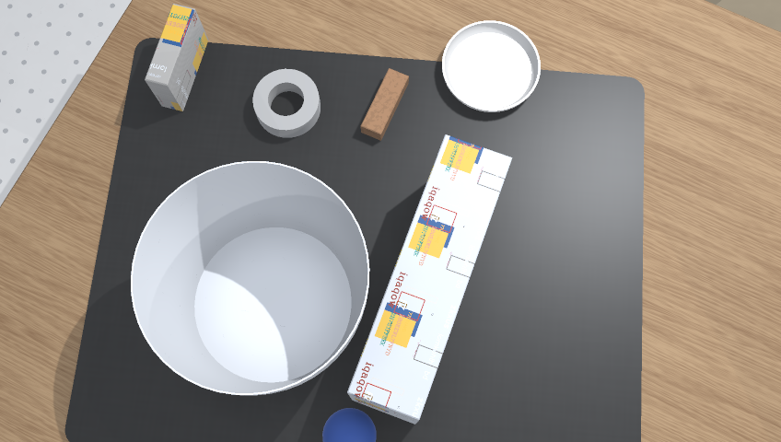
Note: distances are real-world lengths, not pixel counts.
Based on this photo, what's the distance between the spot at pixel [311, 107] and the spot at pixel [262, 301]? Approximately 0.176 metres
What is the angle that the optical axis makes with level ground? Approximately 75 deg
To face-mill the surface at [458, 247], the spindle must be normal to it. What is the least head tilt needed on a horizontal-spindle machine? Approximately 90 deg
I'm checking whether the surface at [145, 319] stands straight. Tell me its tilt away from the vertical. Approximately 4 deg
